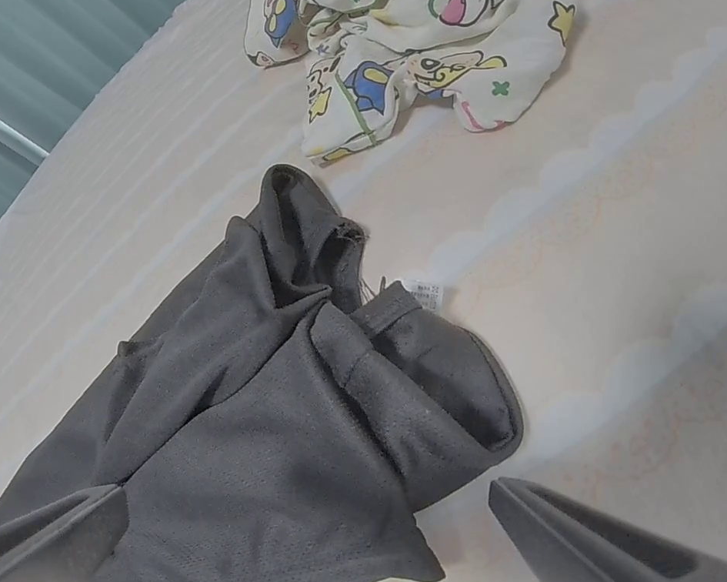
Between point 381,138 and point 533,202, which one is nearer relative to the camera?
point 533,202

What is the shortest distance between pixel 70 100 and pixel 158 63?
3.030 ft

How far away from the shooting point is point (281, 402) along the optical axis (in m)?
0.137

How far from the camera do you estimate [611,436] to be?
11.0cm

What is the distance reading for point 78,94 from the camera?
46.01 inches

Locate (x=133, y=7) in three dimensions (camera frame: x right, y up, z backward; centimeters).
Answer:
(-76.3, 100.2, -105.6)

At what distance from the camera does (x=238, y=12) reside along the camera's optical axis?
0.509m

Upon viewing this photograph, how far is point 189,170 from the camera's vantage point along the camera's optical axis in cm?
32.3

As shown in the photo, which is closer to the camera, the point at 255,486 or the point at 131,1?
the point at 255,486

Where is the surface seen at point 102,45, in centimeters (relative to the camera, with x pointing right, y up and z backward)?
(-90.3, 89.7, -109.4)

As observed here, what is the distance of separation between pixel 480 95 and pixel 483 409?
135 mm

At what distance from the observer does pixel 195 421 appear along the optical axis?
15.5 centimetres

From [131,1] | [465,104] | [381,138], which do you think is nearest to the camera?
[465,104]

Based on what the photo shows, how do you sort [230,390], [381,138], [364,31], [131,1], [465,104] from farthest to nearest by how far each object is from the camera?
[131,1] > [364,31] > [381,138] > [465,104] > [230,390]

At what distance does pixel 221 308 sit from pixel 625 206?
169 millimetres

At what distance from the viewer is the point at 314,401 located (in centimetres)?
12.9

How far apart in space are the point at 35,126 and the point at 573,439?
1825mm

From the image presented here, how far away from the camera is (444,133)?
0.642 feet

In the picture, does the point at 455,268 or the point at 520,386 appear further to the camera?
the point at 455,268

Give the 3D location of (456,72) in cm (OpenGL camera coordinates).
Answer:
(4.6, 10.2, -17.5)

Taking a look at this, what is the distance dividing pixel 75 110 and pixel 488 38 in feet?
5.414

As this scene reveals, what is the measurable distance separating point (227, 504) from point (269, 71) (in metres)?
0.351

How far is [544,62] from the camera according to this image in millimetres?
163
